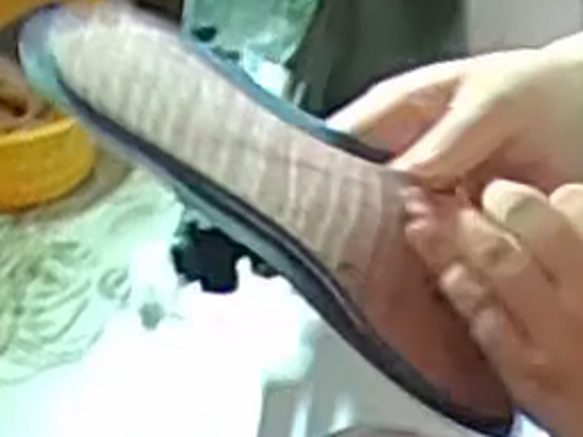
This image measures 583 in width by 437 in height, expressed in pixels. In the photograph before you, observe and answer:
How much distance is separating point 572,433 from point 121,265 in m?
0.451

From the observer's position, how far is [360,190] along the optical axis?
544mm

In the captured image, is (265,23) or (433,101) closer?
(433,101)

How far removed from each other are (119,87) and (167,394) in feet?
1.173

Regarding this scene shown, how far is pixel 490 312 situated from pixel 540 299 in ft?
0.061

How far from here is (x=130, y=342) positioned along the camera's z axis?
0.881 m

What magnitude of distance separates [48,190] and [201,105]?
409 mm

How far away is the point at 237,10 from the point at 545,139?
0.236 metres

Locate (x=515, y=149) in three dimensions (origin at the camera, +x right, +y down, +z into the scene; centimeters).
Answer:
(8.9, -2.8, 58.7)

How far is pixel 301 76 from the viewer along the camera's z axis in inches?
30.50

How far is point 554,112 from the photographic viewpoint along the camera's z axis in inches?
24.66

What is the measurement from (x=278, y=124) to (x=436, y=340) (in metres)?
0.103

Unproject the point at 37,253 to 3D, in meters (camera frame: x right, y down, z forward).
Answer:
(-0.154, 0.022, 0.934)

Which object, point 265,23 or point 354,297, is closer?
point 354,297

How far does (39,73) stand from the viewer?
55.2 cm

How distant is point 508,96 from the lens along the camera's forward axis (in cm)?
59.1

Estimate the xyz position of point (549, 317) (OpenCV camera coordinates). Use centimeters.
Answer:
(9.0, 3.5, 51.5)

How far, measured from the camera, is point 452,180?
1.814 ft

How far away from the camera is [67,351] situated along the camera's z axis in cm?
87.7

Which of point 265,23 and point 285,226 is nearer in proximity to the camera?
point 285,226

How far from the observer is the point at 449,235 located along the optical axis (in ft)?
1.782
